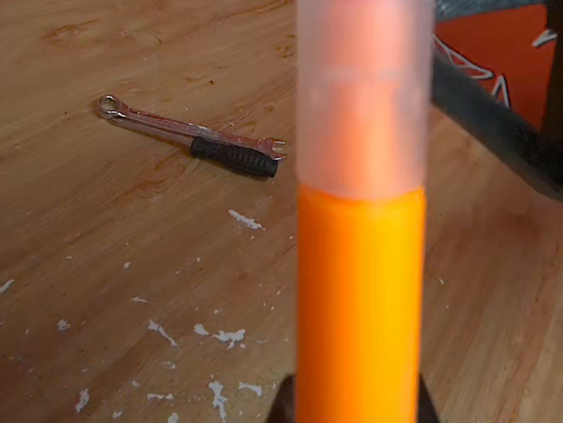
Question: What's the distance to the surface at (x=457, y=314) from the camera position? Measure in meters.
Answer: The distance between the lens and the surface at (x=457, y=314) is 0.406 meters.

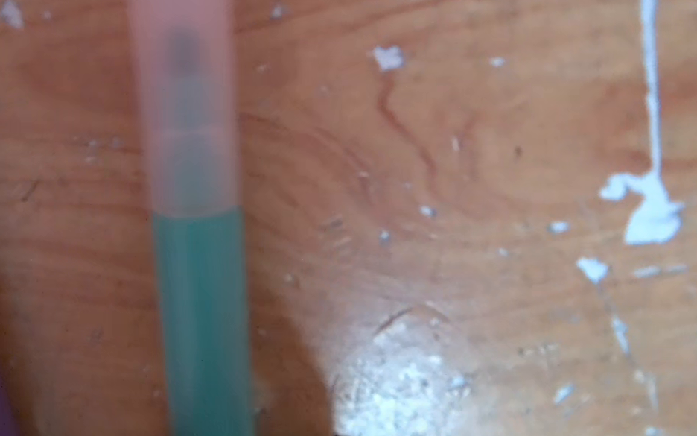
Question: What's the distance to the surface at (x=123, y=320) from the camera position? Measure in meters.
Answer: The distance between the lens and the surface at (x=123, y=320) is 0.089 meters.

